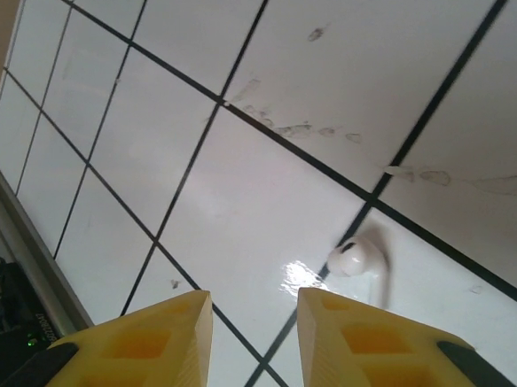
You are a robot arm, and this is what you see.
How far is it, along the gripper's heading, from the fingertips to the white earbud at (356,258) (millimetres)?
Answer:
50 millimetres
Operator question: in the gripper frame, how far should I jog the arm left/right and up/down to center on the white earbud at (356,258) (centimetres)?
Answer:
4.5 centimetres to the right / 2.5 centimetres down
